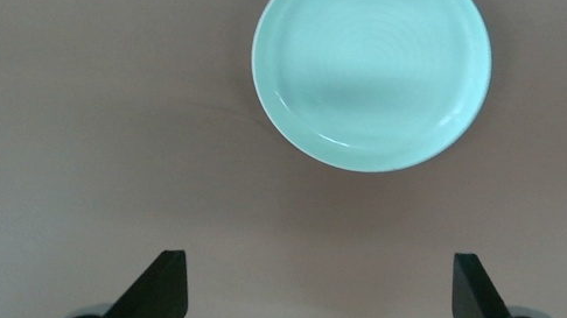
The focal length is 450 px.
> Where in the image do you see an upright green plate, and how far from the camera (in centimeters)?
(371, 59), 36.4 cm
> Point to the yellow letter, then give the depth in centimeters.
Not visible.
